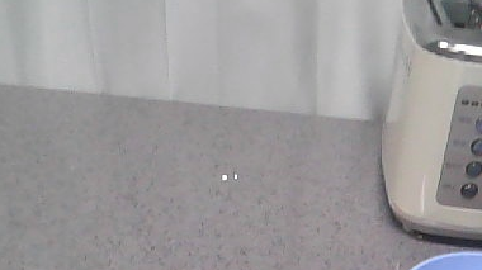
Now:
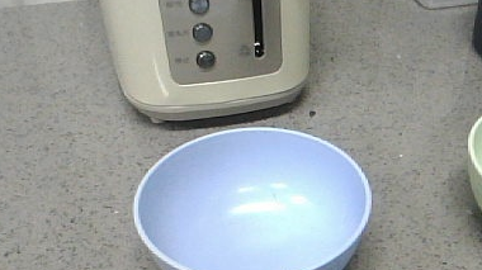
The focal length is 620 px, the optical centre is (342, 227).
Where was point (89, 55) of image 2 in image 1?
[361, 164]
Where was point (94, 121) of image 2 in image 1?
[357, 217]
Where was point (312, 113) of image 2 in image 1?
out of view
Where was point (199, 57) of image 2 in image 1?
[464, 187]
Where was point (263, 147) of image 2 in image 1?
out of view
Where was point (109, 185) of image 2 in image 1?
out of view
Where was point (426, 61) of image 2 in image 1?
out of view
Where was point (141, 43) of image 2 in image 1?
[421, 165]
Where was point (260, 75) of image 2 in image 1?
out of view
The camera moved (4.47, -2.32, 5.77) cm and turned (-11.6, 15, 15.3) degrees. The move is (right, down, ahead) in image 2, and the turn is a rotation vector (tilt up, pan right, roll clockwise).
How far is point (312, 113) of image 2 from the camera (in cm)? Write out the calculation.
In image 1: out of view, so can't triangulate
Depth by eye ≈ 51.8 cm
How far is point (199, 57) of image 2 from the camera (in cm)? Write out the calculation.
In image 1: (464, 187)
Lens distortion: small
Without the rotation = (464, 187) rotated by (11.6, -15, -15.3) degrees = (271, 50)
Disparity in x = 271 − 199 = 72 px
Pixels from centre = 271 − 342 = -71 px
Depth = (focal length × move right − pixels from centre × move ahead) / disparity = (620 × 4.47 − (-71) × 5.77) / 72 = (2771.4 − (-409.67)) / 72 = 3181.07 / 72 = 44.2 cm
